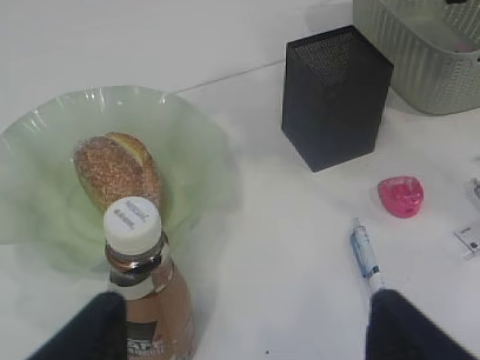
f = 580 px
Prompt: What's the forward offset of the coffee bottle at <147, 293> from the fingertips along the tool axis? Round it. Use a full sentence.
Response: The gripper's remaining advance to be level with the coffee bottle at <147, 293> is 21 centimetres.

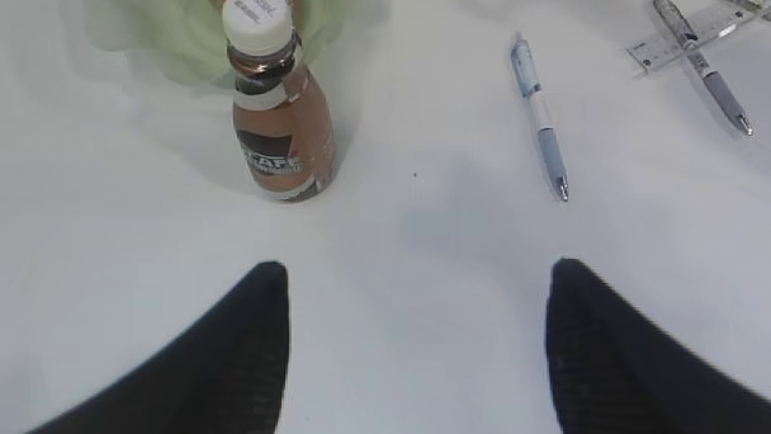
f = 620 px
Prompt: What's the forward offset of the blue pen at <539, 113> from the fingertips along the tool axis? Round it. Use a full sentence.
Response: The gripper's remaining advance to be level with the blue pen at <539, 113> is 34 centimetres.

